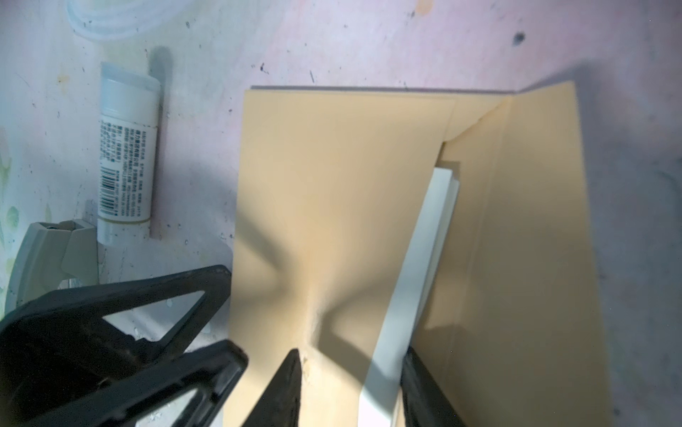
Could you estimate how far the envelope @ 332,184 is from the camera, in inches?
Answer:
roughly 3.9 in
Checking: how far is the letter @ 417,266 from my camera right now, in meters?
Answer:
roughly 0.085 m
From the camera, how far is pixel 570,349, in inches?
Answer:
roughly 2.9 in
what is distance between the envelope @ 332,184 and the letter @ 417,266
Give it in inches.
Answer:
roughly 1.8 in
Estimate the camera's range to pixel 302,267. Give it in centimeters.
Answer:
roughly 10.8 cm
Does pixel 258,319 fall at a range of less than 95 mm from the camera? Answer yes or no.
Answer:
no
